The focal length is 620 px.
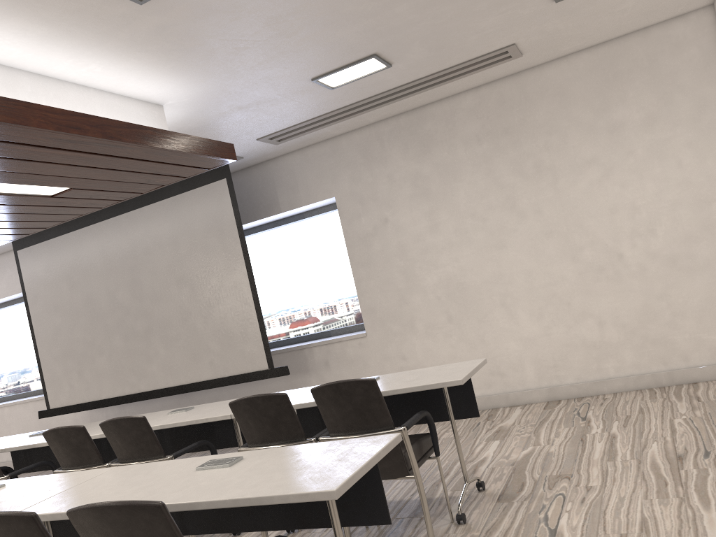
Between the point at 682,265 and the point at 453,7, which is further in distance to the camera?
the point at 682,265

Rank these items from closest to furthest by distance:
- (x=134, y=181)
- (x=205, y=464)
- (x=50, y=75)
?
(x=205, y=464)
(x=50, y=75)
(x=134, y=181)

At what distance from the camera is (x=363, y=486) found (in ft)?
8.05

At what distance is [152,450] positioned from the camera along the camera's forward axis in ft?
12.2

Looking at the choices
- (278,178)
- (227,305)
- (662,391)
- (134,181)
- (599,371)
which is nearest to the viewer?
(134,181)

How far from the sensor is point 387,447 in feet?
7.42

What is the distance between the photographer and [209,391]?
7155mm

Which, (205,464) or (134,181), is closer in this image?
(205,464)

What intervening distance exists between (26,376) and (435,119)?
707 centimetres

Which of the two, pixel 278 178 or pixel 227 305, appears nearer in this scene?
pixel 227 305

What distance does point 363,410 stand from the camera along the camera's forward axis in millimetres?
3105

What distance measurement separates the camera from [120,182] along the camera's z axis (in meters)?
4.34

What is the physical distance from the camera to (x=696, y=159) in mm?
5004

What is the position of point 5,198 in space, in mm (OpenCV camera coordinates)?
(-2326, -461, 4089)

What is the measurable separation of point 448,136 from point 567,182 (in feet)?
3.82

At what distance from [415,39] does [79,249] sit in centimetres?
469

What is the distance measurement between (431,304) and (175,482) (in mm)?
3874

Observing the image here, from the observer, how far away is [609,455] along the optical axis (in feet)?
12.7

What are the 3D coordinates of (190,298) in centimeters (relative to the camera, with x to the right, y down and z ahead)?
(-172, 31, 638)

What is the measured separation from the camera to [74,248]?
7.02 m

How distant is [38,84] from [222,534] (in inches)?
116

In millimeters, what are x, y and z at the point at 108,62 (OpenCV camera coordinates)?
(-1411, -1167, 3510)

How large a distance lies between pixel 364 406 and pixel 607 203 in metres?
3.28
